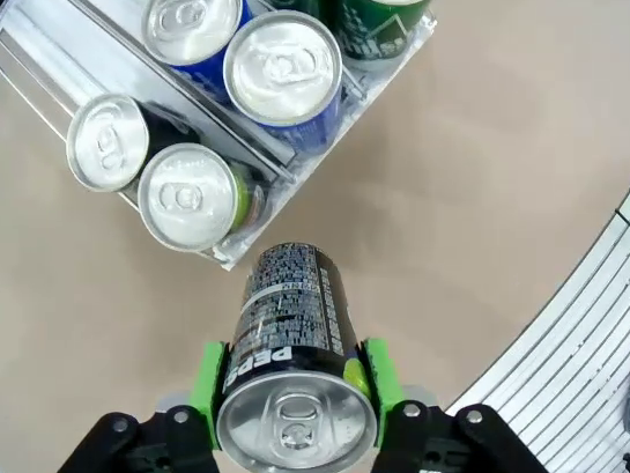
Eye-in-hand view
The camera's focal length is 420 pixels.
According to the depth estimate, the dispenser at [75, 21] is 30.4 cm from the camera.
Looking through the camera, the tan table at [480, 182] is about 31.1 cm away.
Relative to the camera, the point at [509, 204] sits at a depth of 31.2 cm.
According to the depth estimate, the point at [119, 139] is 19.4 cm from the camera.
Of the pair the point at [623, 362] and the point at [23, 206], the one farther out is the point at [623, 362].
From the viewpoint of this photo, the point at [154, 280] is 33.3 cm away.
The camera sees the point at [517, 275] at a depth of 31.8 cm.
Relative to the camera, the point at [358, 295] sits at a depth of 32.6 cm.
